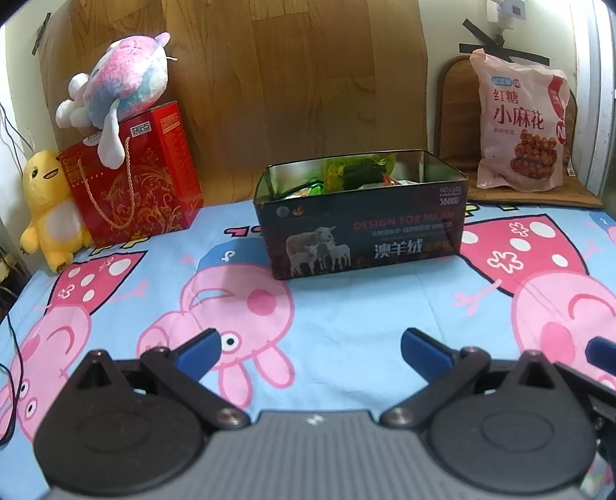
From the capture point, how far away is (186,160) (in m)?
0.428

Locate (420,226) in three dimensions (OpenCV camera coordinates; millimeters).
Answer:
(102, -37, 263)

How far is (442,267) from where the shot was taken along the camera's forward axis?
27.3 centimetres

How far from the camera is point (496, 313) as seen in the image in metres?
0.215

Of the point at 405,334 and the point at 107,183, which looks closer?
the point at 405,334

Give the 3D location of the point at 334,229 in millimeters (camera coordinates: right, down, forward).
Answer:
(18, -31, 259)

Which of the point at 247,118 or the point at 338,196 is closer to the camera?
the point at 338,196

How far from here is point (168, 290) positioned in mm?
297

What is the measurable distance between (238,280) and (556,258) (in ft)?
1.220

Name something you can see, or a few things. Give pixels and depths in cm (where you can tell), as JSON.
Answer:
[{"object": "yellow plush", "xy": [46, 208]}, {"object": "wooden board", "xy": [289, 77], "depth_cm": 38.5}, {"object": "large pink snack bag", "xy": [520, 123], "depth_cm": 32.5}, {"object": "red gift bag", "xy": [135, 185], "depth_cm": 37.0}, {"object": "pink-blue plush", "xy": [119, 92], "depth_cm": 26.1}, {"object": "dark open tin box", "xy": [366, 235], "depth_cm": 26.5}]

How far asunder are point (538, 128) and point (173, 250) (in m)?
0.598

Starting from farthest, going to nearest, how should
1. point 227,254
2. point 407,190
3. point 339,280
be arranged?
point 227,254
point 339,280
point 407,190

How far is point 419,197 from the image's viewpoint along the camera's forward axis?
0.245m

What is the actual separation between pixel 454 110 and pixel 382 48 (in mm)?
167

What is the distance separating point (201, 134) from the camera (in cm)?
44.4

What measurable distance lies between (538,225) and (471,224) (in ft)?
0.364

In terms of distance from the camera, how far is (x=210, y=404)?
0.063m

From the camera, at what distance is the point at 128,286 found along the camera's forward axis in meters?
0.314
